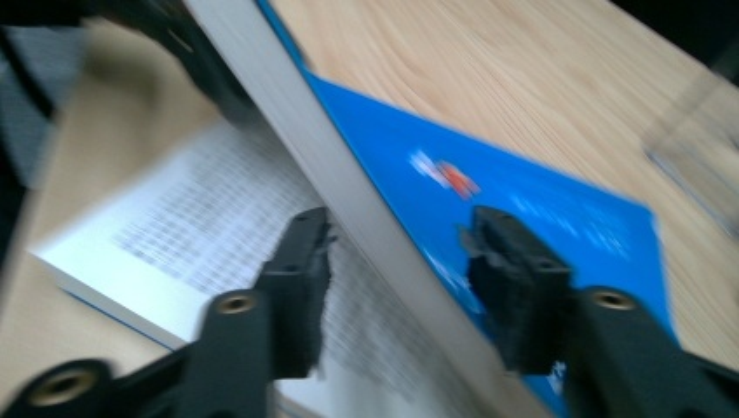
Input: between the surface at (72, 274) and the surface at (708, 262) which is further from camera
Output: the surface at (708, 262)
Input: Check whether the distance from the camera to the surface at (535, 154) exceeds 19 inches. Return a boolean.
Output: false
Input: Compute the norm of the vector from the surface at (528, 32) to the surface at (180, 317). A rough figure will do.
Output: about 17 inches
